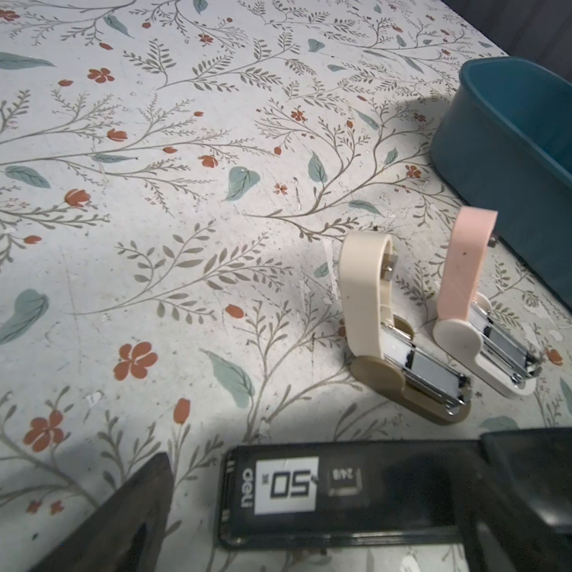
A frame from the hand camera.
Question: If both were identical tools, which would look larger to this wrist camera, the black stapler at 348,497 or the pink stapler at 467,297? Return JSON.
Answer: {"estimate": "the black stapler"}

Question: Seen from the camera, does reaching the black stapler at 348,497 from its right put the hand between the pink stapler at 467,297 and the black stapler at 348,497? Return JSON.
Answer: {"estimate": "yes"}

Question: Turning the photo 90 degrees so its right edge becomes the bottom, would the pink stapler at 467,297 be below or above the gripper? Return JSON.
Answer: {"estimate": "below"}

